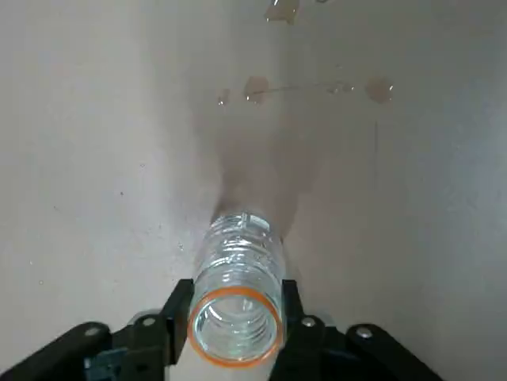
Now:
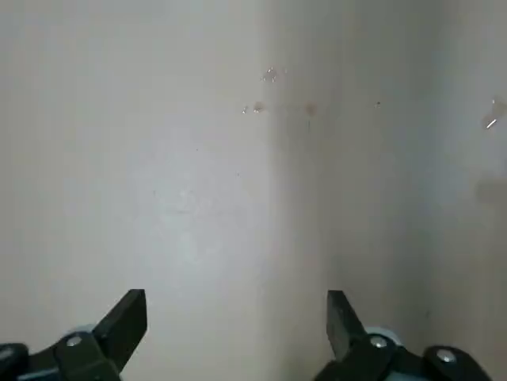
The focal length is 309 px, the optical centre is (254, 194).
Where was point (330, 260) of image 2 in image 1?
out of view
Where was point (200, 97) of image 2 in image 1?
[119, 73]
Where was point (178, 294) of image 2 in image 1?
out of view
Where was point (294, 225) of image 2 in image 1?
hidden
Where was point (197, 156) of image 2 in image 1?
[126, 208]
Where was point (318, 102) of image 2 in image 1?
[399, 75]
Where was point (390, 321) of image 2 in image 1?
out of view
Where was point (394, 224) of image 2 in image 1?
out of view
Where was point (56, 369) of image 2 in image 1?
on the gripper
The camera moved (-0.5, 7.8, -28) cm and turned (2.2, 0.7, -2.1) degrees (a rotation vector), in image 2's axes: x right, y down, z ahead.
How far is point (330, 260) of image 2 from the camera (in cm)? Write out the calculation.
In image 1: out of view, so can't triangulate
Depth by eye ≈ 54.5 cm
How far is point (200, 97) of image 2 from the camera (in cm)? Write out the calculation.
In image 1: (119, 73)
Lens distortion: small
With the camera's turn undone = (119, 73) rotated by (-2.2, -0.7, 2.1) degrees = (121, 81)
Disparity in x = 121 - 200 = -79 px
Pixels from centre = 121 - 254 = -133 px
Depth = (focal length × move right - pixels from centre × move ahead) / disparity = (309 × (-0.5) - (-133) × (-28)) / (-79) = (-154.5 - 3724) / (-79) = -3878.5 / (-79) = 49.1 cm
